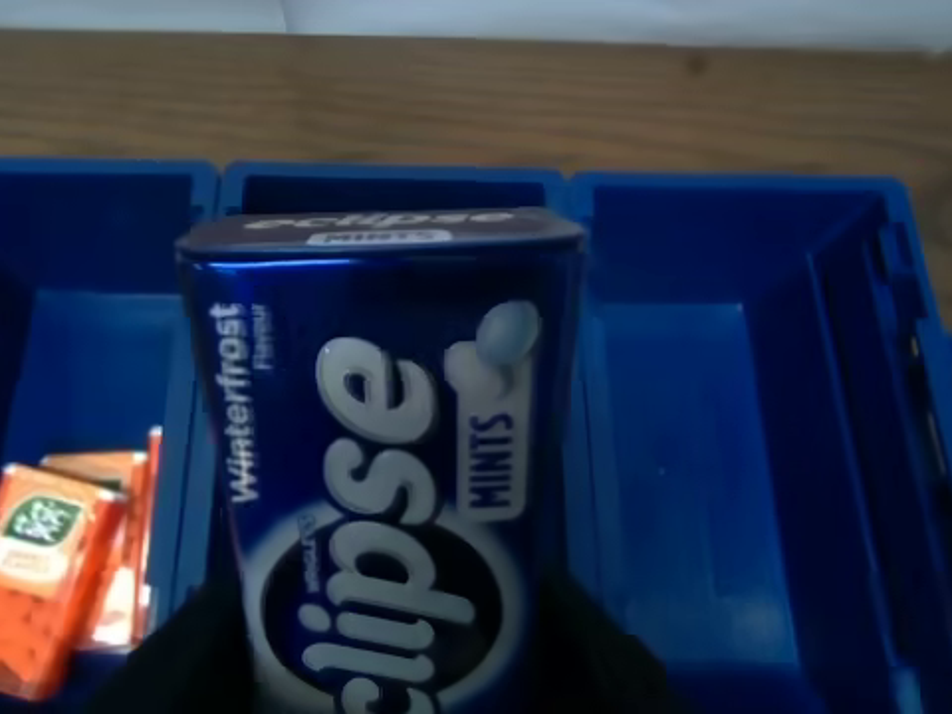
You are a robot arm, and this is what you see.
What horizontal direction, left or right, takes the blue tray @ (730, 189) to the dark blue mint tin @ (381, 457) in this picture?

left

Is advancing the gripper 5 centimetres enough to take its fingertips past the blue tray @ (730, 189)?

No.

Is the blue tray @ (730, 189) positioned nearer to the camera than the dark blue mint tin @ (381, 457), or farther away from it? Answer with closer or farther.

farther

